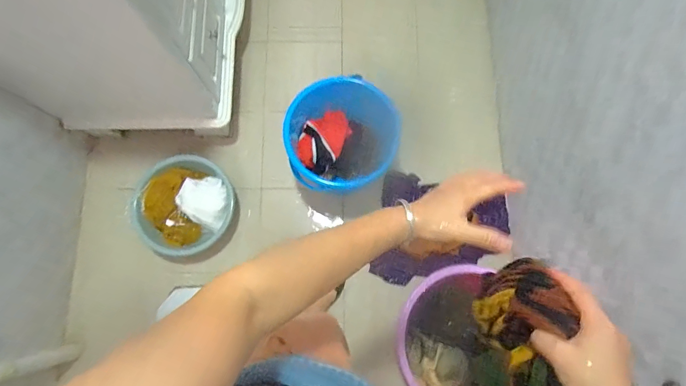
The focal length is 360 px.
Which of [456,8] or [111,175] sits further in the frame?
[456,8]

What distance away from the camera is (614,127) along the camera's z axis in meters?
0.77

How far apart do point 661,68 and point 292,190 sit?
37.89 inches

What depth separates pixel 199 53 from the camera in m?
0.98

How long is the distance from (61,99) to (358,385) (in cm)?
111.4

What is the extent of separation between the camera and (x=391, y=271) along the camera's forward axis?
47.30 inches

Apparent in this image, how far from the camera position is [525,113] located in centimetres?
113.3

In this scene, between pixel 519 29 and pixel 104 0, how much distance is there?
120.8cm

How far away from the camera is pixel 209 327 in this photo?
0.788ft

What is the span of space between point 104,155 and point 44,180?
7.46 inches

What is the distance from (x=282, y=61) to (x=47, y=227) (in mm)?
916

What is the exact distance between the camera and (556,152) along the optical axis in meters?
0.98

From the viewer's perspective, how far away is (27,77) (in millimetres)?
897

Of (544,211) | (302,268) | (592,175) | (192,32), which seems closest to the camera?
(302,268)

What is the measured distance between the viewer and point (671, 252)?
638 mm

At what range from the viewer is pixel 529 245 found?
1.08 m

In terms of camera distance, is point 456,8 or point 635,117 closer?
point 635,117

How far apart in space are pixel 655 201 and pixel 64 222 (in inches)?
59.85

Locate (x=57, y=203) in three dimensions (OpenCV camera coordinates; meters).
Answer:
(-0.871, 0.031, 1.101)

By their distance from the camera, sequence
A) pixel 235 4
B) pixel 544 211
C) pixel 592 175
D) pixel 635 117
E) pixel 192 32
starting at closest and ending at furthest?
pixel 635 117 < pixel 592 175 < pixel 192 32 < pixel 544 211 < pixel 235 4

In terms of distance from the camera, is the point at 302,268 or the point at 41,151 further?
the point at 41,151

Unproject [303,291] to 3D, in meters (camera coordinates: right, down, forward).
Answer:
(-0.038, 0.092, 0.340)

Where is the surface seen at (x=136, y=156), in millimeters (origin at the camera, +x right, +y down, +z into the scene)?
(-733, -129, 1279)
